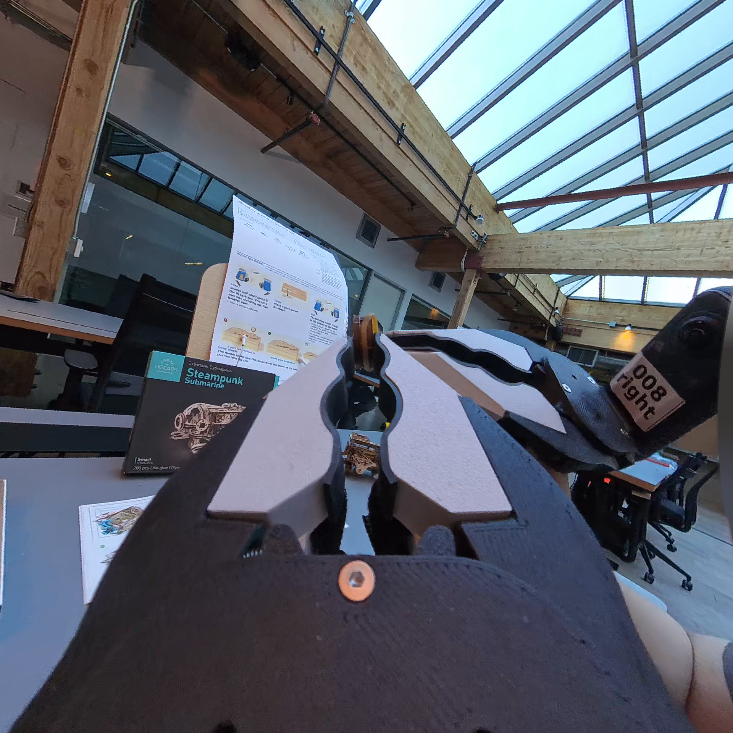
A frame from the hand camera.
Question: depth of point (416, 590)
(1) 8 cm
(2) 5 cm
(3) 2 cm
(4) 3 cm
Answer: (2)

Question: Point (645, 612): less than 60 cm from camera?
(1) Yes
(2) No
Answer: (1)

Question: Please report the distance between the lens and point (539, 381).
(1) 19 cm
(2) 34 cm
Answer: (1)

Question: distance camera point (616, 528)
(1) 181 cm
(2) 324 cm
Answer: (1)

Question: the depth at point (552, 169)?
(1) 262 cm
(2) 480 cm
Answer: (2)

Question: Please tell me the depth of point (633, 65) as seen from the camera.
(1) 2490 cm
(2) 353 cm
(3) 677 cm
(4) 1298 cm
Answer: (2)

